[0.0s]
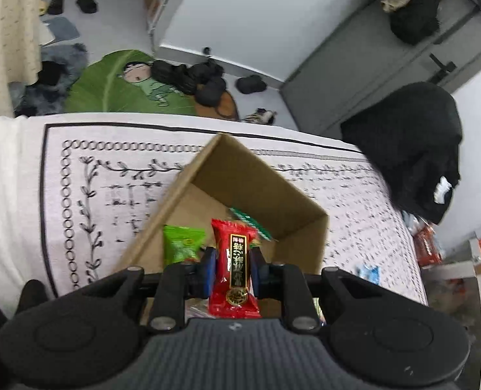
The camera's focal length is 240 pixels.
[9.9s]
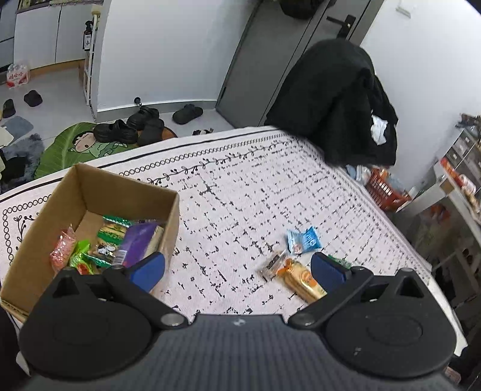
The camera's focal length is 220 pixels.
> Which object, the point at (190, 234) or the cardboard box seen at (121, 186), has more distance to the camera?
the point at (190, 234)
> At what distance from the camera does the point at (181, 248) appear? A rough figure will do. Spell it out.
thirty-one centimetres
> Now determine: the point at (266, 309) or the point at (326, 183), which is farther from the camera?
the point at (326, 183)
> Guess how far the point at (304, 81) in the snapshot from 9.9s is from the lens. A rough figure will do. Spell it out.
fifty-six centimetres
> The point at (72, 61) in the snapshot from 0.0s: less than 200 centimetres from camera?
yes
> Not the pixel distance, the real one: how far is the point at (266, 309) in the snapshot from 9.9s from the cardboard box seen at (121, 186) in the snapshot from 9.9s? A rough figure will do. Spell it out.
twenty-five centimetres
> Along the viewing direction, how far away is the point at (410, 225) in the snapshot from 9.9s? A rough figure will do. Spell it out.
seventy-three centimetres
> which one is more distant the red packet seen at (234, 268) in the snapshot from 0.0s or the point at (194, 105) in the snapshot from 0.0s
the point at (194, 105) in the snapshot from 0.0s
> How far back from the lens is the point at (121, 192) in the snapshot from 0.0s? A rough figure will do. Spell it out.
twenty-four centimetres
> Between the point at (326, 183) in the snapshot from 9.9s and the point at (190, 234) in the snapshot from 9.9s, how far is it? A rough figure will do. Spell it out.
thirty-six centimetres
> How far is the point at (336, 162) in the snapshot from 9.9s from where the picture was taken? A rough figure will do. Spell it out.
fifty-nine centimetres
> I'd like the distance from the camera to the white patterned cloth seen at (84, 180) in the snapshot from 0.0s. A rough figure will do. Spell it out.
twenty-one centimetres
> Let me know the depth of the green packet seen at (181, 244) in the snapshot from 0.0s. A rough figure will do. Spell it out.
twenty-three centimetres
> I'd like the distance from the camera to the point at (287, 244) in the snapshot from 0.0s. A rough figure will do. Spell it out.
twenty-nine centimetres
